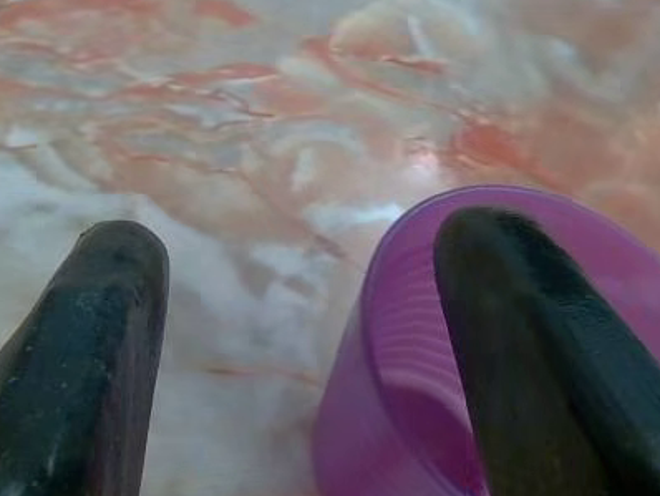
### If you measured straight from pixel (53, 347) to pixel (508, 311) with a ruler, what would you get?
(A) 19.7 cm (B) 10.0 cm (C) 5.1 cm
C

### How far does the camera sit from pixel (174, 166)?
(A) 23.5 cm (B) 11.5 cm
A

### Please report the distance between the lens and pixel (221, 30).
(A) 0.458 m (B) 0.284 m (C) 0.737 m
B

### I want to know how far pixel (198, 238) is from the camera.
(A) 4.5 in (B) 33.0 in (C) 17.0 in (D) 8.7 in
D

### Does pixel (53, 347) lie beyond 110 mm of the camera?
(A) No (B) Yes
A

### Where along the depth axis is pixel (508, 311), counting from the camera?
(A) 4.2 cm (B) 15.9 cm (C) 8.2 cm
C

